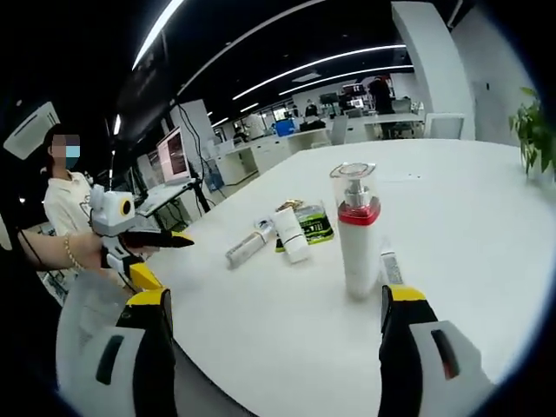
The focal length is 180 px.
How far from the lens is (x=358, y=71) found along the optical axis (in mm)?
4190

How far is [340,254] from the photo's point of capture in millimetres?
292

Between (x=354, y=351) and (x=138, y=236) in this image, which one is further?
(x=138, y=236)

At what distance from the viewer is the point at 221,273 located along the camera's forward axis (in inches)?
13.59

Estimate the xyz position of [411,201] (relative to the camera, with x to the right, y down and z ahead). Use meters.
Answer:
(0.308, -0.016, 0.334)

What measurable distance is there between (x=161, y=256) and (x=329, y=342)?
0.534 metres

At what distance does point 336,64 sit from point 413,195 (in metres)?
6.275

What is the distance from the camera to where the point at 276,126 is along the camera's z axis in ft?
9.080

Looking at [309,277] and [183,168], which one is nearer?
[309,277]

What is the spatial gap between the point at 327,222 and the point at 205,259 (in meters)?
0.296

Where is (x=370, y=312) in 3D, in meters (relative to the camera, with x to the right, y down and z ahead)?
(0.117, 0.128, 0.179)

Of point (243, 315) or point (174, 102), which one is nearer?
point (243, 315)

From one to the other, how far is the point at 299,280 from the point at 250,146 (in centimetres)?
311.1

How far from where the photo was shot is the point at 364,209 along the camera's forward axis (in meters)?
0.151

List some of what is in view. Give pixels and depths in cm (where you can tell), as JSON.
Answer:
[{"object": "silver tube", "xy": [248, 246], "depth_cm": 36.5}, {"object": "green sachet", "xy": [314, 228], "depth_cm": 37.8}, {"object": "small clear vial", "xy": [387, 266]}, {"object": "white tube", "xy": [288, 235], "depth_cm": 33.7}]

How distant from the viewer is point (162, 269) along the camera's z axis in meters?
0.420

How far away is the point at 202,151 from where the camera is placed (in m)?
3.974

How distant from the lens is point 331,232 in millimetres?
345
